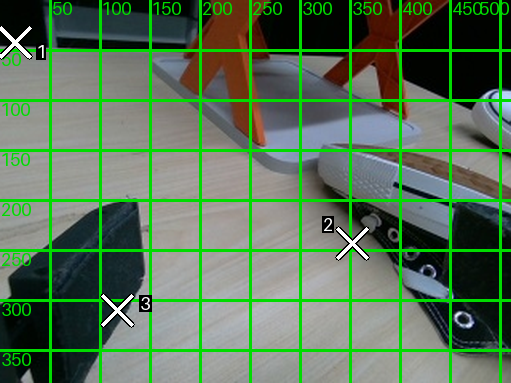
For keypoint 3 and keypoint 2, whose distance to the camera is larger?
Keypoint 2.

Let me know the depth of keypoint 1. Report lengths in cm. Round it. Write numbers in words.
One hundred seventy-two centimetres.

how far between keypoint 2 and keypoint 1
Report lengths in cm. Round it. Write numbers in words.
Two hundred nine centimetres.

